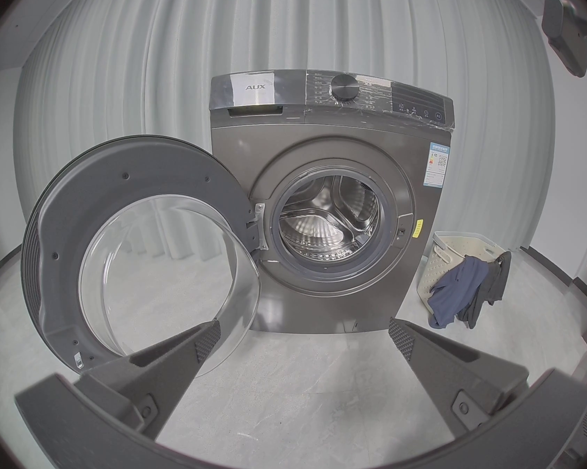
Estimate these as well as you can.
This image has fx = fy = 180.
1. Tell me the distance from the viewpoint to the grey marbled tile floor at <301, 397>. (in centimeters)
45.2 centimeters
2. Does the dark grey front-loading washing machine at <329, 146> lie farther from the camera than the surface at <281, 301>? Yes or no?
no
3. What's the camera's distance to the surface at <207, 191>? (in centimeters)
28.7 centimeters
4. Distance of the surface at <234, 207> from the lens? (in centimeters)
35.0 centimeters
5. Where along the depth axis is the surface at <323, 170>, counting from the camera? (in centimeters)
39.3 centimeters
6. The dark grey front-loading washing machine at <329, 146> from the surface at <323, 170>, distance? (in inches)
2.2 inches
